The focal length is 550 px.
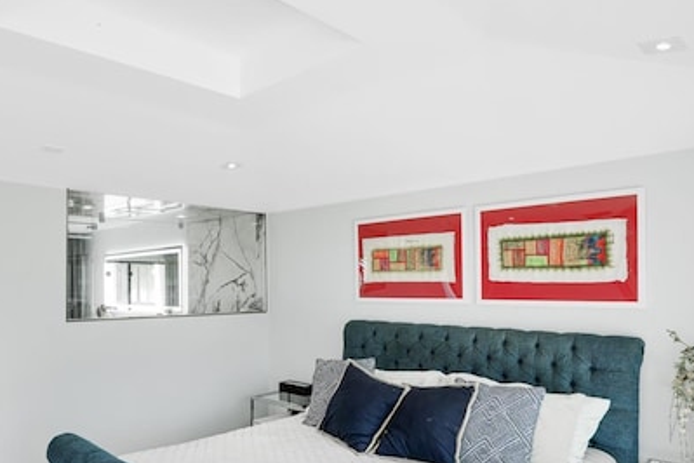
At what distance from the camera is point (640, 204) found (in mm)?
3116

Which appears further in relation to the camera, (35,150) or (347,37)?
(35,150)

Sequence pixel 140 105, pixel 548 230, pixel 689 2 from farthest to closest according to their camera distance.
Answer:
1. pixel 548 230
2. pixel 140 105
3. pixel 689 2

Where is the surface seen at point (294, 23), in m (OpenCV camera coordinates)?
(-0.24, -0.88, 2.41)

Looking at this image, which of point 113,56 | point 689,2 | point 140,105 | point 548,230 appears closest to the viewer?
point 689,2

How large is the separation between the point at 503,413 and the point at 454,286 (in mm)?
1153

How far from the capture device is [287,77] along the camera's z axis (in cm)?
250

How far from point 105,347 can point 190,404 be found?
2.99 feet

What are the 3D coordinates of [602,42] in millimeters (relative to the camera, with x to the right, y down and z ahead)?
(879, -653, 2146)

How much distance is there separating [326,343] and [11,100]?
9.57ft

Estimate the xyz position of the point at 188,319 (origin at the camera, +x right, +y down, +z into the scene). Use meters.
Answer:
(-1.31, 0.72, 4.33)

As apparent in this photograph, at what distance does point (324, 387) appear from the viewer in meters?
3.47

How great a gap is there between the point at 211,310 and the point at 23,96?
8.22 feet

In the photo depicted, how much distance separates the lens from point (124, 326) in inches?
153

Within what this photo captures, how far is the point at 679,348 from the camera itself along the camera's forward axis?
2961 mm

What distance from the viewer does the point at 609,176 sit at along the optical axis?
3.23m

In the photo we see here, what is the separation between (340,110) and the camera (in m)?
2.98

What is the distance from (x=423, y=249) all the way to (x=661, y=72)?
5.81 ft

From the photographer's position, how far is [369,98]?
2850 millimetres

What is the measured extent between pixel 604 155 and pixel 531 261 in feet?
2.26

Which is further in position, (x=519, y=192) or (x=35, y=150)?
(x=519, y=192)

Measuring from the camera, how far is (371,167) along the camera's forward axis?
3706 mm

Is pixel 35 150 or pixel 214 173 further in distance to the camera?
pixel 214 173
